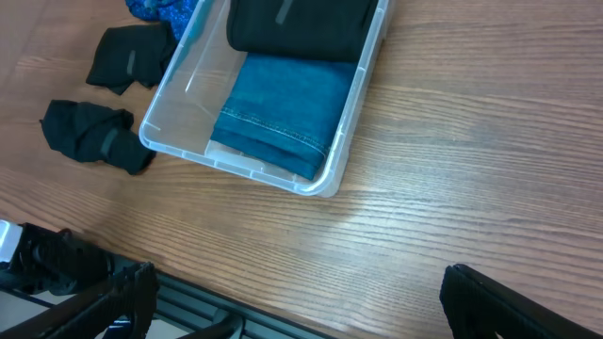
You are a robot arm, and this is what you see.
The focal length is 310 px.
Operator: At what distance from the camera does the point at column 81, row 317 appear, in centimeters? Round it. Just the number.
Robot: 6
Operator: Looking at this photo, what's the depth of the point at column 513, row 284, in centimeters? Round it. Just the number.
Robot: 36
Operator: Could you check if the point at column 480, row 192 is closer to the camera than 20 cm? True or false?
Robot: false
Operator: Distance from camera to the point at column 397, row 153: does it exceed 100 cm? True or false?
Robot: false
Operator: distance camera the point at column 504, row 31
I need it in centimeters. Round it. Just the number.
Robot: 44
Operator: Compute the norm of the vector from the point at column 81, row 317 to the point at column 523, row 244. I need it in centimeters. Round it. Just the number.
Robot: 44
Operator: What's the depth of the point at column 494, row 257 in this frame, in centimeters? Round it. Just the number.
Robot: 37
